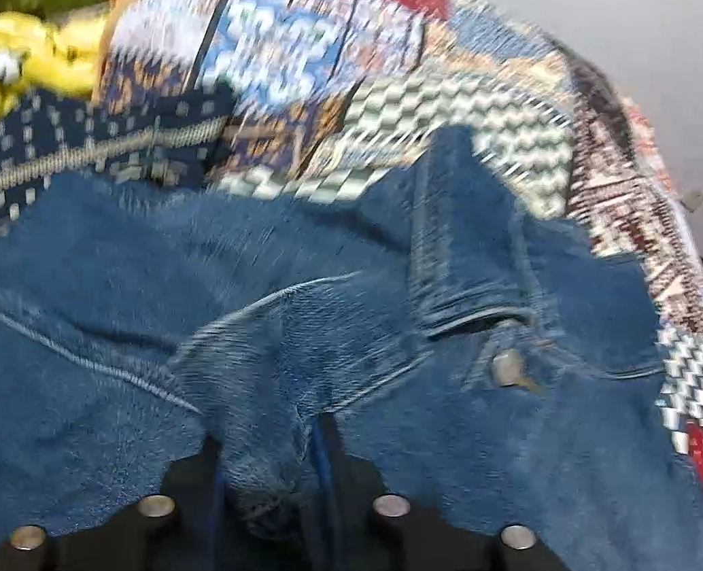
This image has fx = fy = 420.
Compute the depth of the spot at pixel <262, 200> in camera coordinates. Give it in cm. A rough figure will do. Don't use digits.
twenty centimetres
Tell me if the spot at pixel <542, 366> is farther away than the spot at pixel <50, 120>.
no
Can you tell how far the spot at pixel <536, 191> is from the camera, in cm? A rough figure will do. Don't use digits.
thirty centimetres
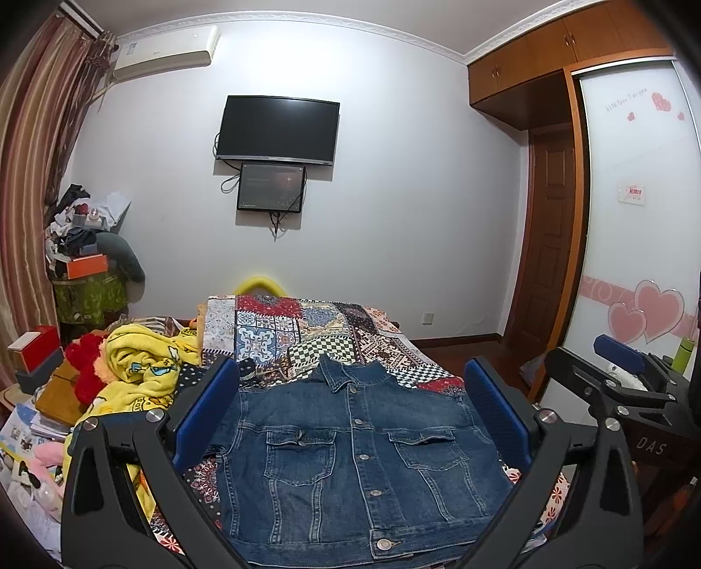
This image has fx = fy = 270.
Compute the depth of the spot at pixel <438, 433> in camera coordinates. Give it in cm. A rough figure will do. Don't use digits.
forty-four centimetres
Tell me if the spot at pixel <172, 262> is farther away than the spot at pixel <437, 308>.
no
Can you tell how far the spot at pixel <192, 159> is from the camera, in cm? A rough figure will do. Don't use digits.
one hundred thirty-two centimetres
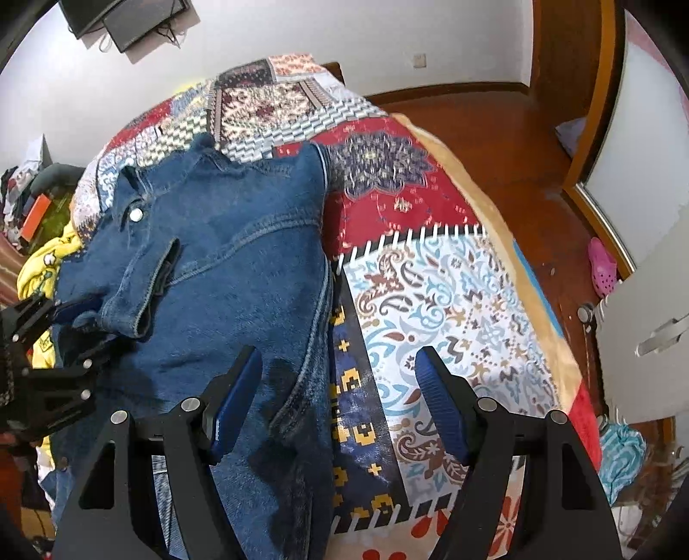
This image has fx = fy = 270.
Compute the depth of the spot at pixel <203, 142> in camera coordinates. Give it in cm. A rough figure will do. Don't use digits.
twenty-eight centimetres
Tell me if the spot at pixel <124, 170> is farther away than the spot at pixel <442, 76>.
no
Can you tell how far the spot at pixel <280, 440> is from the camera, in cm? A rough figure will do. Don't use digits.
eleven centimetres
